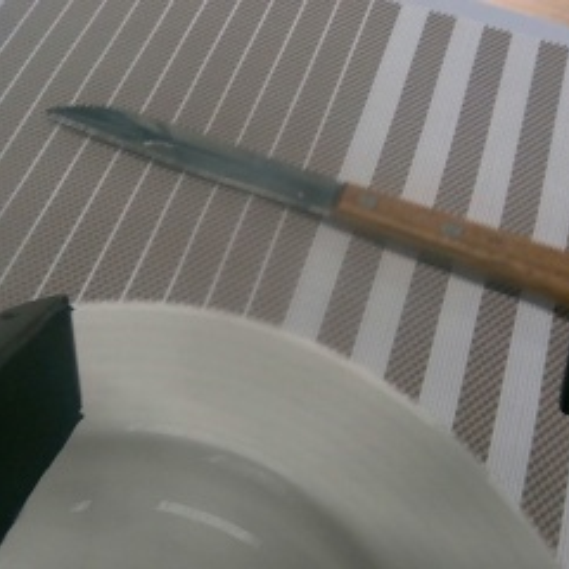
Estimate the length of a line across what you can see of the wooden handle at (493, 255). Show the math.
Real span: about 1.4 cm
Edges: (487, 275), (501, 232)
Apparent span = sqrt((501 - 487)^2 + (275 - 232)^2) = 45 px
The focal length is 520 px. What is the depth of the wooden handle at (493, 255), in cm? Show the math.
Depth = focal length * real span / apparent span = 520 * 1.4 / 45 = 16.2 cm
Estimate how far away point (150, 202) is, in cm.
17.4
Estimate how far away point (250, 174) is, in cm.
17.6
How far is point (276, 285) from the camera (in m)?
0.163
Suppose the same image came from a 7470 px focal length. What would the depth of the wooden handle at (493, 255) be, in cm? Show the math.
Depth = focal length * real span / apparent span = 7470 * 1.4 / 45 = 232.4 cm
